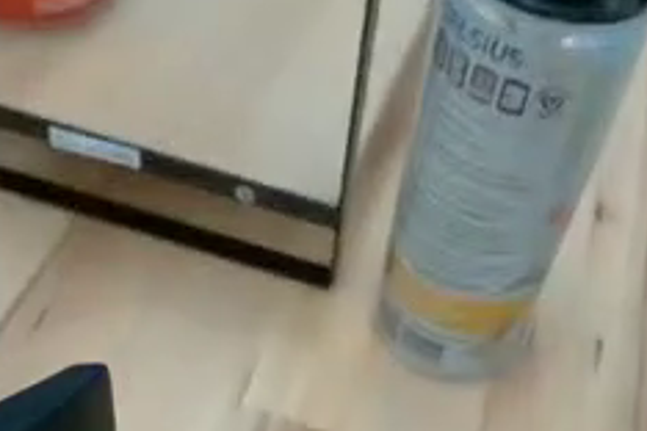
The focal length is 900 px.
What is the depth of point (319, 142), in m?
0.34
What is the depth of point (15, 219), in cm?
35.6
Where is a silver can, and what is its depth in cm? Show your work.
Pixel: (515, 145)
Opposite edges: (414, 117), (592, 168)
Size in the image = √((592 - 414)² + (168 - 117)²) = 185 px
Actual size ≈ 5.3 cm
Depth = focal length × actual size / size in the image = 900 × 5.3 / 185 = 25.8 cm
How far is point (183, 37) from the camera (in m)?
0.37
